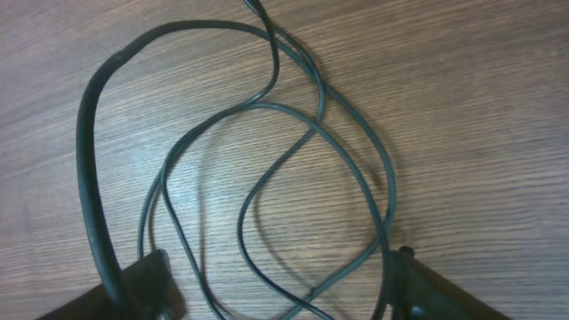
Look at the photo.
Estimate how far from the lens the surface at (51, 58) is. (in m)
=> Approximately 0.25 metres
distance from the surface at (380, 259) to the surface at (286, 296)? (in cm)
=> Approximately 6 centimetres
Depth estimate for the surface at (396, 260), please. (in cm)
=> Approximately 9 centimetres
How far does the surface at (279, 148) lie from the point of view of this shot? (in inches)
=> Approximately 7 inches
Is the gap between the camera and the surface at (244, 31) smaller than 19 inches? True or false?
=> True
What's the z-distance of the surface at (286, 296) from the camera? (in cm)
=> Approximately 18 centimetres
